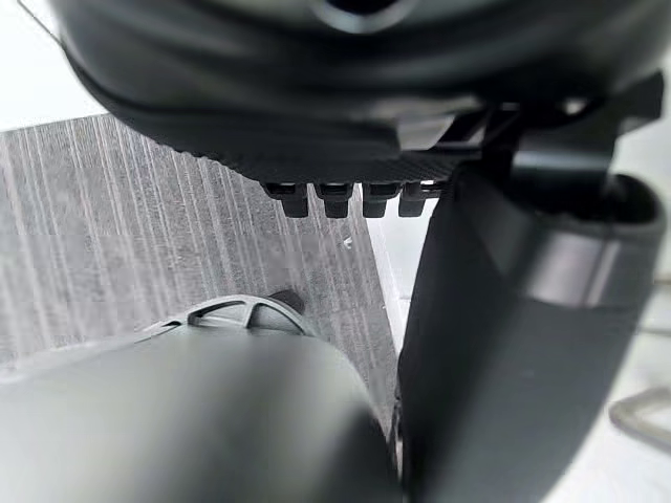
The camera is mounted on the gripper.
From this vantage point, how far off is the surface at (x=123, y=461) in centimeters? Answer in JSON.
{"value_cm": 6.9}
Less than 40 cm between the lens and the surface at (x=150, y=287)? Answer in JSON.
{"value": false}
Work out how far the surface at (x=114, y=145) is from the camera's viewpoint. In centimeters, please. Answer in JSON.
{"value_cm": 52.7}
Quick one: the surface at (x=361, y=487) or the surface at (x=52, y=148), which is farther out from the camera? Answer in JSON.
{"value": "surface at (x=52, y=148)"}
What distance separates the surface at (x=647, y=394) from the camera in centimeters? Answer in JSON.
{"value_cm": 12.8}
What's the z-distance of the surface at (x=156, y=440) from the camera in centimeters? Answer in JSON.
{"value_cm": 7.4}
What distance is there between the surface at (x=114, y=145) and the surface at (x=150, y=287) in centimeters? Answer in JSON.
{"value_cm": 24.8}
